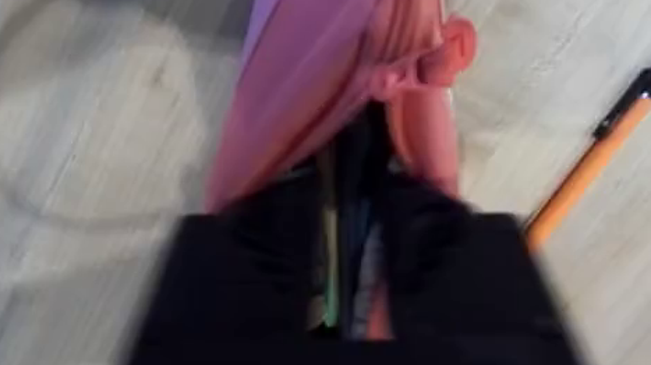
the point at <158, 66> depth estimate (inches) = 9.1
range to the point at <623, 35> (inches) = 9.8
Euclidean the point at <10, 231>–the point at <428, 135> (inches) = 8.3
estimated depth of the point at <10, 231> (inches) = 10.2
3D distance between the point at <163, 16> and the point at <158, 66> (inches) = 0.9
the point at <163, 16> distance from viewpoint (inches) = 8.8
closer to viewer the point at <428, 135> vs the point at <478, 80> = point at <428, 135>
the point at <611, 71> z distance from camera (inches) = 10.1
